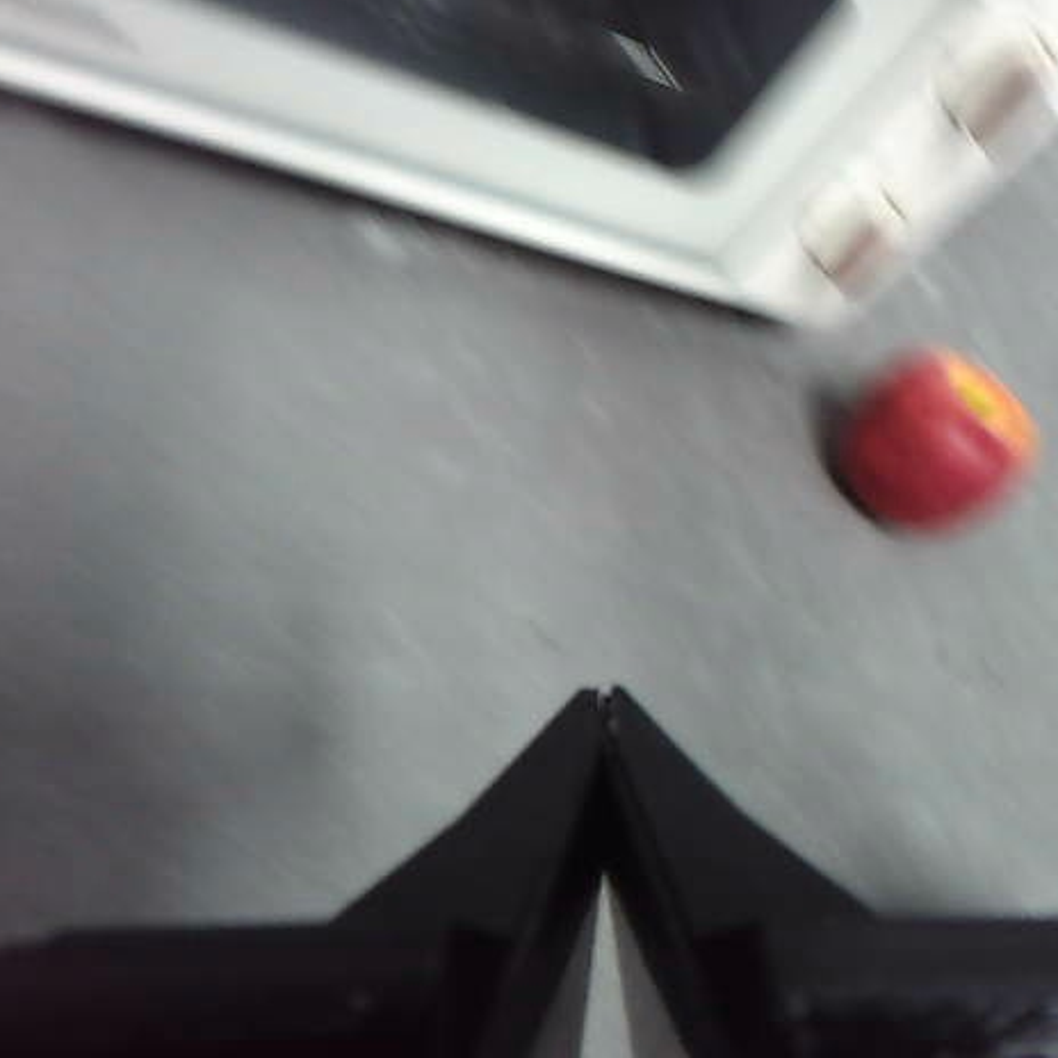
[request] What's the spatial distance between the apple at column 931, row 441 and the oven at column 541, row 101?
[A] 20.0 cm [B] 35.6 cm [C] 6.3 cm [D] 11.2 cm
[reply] [A] 20.0 cm
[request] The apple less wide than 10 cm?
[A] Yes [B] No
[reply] [A] Yes
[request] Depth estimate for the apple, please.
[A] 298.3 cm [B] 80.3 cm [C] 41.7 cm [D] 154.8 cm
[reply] [C] 41.7 cm
